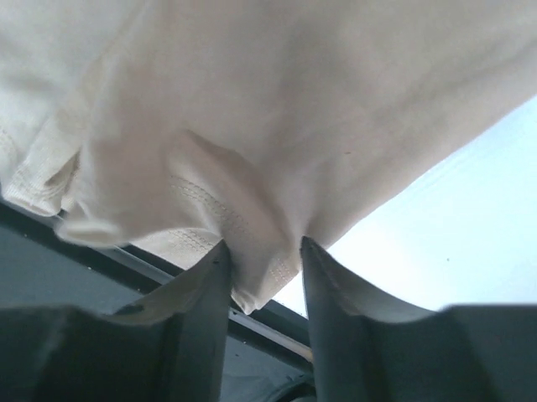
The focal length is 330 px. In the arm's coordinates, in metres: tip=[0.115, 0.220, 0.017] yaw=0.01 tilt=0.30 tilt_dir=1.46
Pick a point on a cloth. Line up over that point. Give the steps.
Cloth: at (185, 125)
Spot straight below the gripper: (268, 243)
Gap right in the picture ≈ -0.031 m
Gap up in the picture ≈ 0.053 m
Picture right, in the arm's axes = (cos(yaw), sin(yaw)) = (cos(0.01), sin(0.01)) = (1.000, 0.010)
Picture up, in the arm's axes = (-sin(yaw), cos(yaw)) = (-0.010, 1.000)
Move = gap right × picture right + gap up × picture up = -0.031 × (1.000, 0.010) + 0.053 × (-0.010, 1.000) = (-0.032, 0.053) m
Goal = tip + move = (0.115, 0.220) + (-0.032, 0.053) = (0.083, 0.273) m
Distance to move = √((-0.032)² + 0.053²) = 0.062 m
Lined up before the move (within 0.02 m)? 0.062 ≥ 0.02, so no
